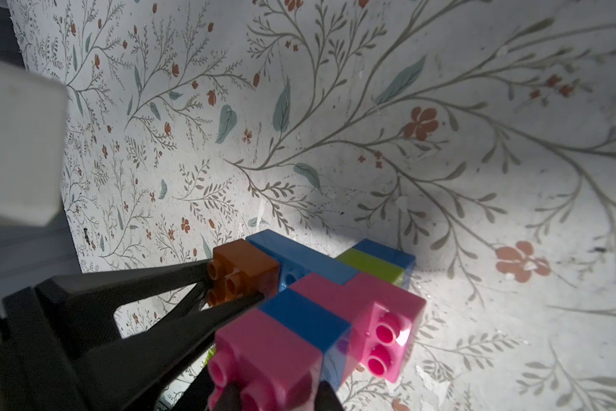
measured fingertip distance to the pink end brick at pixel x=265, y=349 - 17 millimeters
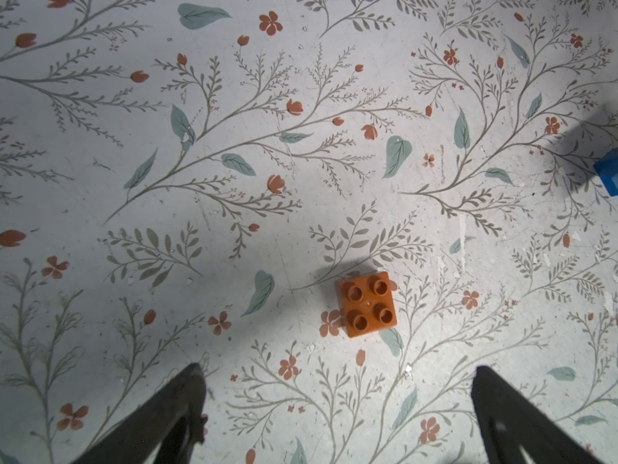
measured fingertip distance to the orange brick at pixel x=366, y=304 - 64 millimeters
